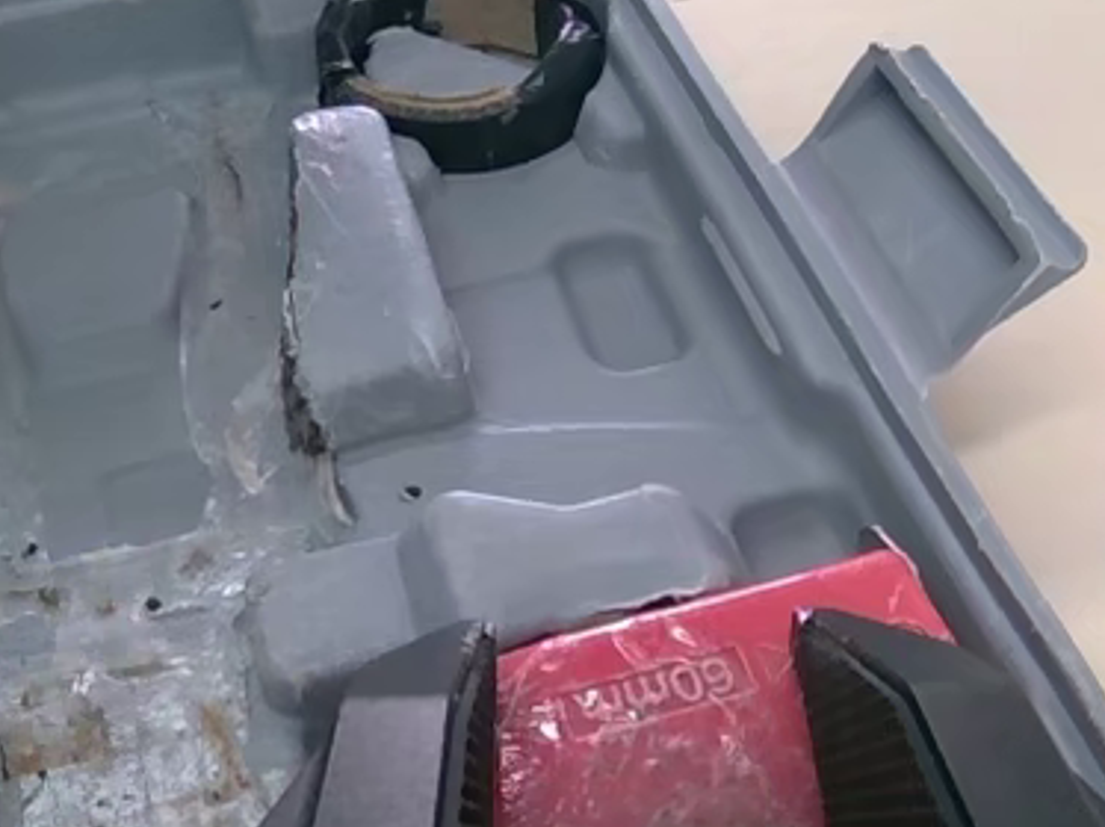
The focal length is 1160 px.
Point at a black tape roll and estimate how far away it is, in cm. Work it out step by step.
Location: (486, 7)
Edges: (320, 69), (601, 69)
Size in the image = 601 − 320 = 281 px
Physical size ≈ 4.2 cm
Distance from the camera = focal length × physical size ÷ size in the image = 1160 × 4.2 ÷ 281 = 17.3 cm
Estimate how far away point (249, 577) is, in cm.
13.1
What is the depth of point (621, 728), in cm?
9.7
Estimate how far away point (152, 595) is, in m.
0.133
